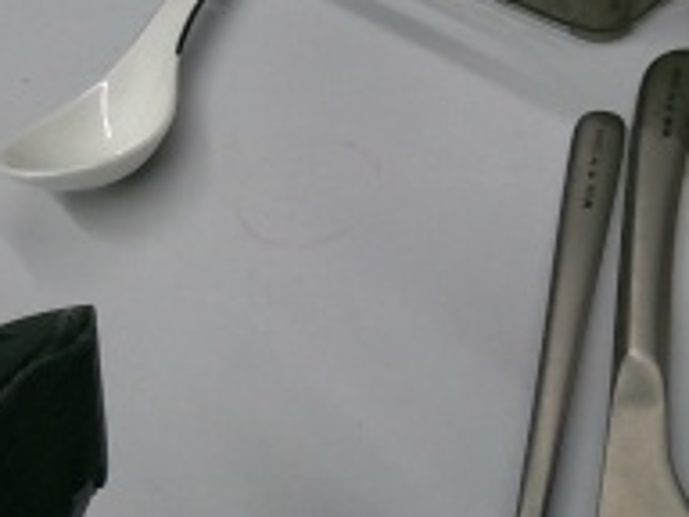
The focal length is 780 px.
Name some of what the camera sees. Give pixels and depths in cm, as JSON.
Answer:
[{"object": "steel fork", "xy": [547, 436], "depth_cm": 15.0}]

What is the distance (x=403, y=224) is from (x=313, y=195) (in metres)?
0.028

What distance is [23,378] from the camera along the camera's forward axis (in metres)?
0.069

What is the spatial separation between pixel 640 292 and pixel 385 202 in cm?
6.8

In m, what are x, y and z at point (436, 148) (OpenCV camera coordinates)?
(0.025, -0.030, 0.211)

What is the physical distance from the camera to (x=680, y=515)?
0.135 m

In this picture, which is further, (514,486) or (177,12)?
(177,12)

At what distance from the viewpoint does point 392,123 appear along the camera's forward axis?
221 millimetres

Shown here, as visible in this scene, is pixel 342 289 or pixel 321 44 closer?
pixel 342 289

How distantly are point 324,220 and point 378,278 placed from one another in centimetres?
2.5

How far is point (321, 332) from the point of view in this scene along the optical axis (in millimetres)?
179

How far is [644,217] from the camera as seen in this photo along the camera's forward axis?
17.8 cm

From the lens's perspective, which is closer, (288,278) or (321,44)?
(288,278)

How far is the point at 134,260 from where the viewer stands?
206 millimetres

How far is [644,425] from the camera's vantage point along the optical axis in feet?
0.484

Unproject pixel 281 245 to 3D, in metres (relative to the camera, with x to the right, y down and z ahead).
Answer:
(-0.015, -0.003, 0.199)

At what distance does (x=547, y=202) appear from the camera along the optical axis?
191 mm

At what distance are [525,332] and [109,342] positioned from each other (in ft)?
0.322
